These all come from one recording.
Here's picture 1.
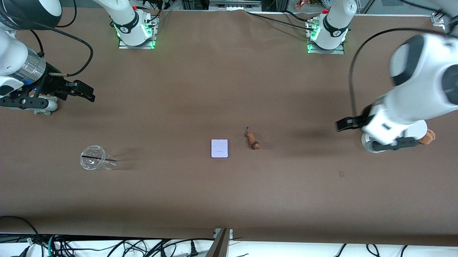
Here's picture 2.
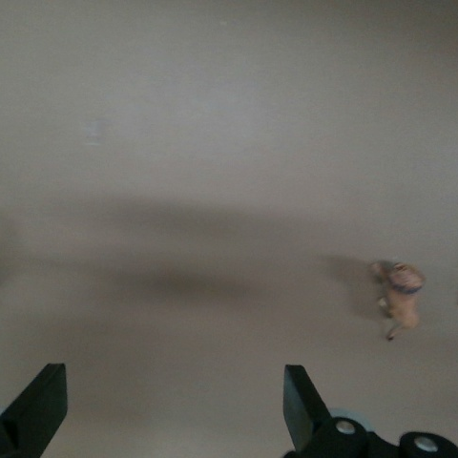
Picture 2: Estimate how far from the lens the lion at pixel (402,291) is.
Looking through the camera, the lion at pixel (402,291) is about 43.1 cm away.
